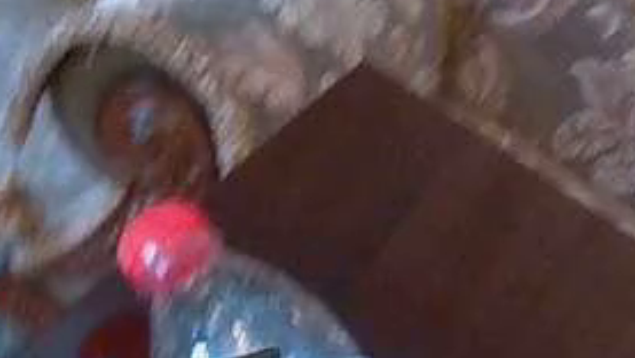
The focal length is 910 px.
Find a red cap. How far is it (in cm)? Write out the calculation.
Location: (168, 246)
Edges: (130, 284), (203, 211)
Apparent size = sqrt((203 - 130)**2 + (284 - 211)**2) = 103 px
Real size ~ 3.5 cm
Distance = focal length * real size / apparent size = 910 * 3.5 / 103 = 30.9 cm
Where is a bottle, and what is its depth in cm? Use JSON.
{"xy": [225, 306], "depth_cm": 29.6}
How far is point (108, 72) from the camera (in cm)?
93.4
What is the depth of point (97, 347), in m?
0.328
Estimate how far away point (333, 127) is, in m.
0.497
